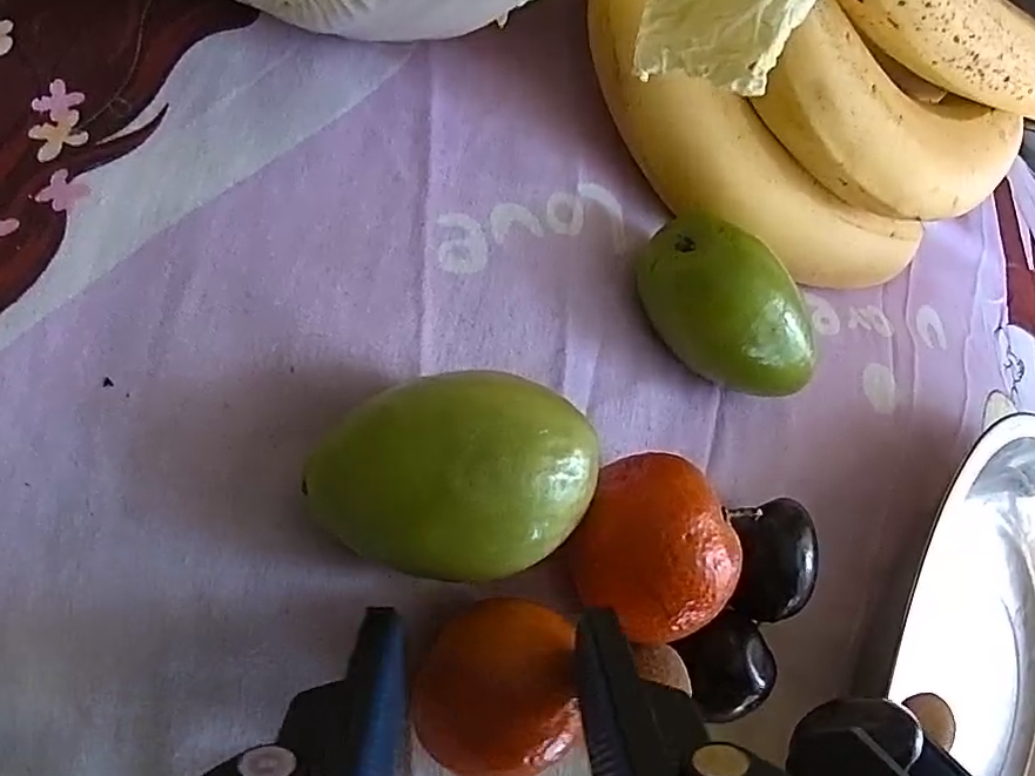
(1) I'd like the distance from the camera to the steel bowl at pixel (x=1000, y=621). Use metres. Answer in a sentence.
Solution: From where the picture was taken, the steel bowl at pixel (x=1000, y=621) is about 0.245 m away.
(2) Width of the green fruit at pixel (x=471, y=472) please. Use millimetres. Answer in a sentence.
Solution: The green fruit at pixel (x=471, y=472) is approximately 52 mm in width.
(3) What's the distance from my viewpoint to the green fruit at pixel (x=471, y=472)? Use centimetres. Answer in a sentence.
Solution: The estimated depth of the green fruit at pixel (x=471, y=472) from the camera is 12.2 cm.
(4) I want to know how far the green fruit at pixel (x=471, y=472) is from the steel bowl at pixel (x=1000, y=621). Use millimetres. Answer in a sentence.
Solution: From the green fruit at pixel (x=471, y=472) to the steel bowl at pixel (x=1000, y=621) it is 265 mm.
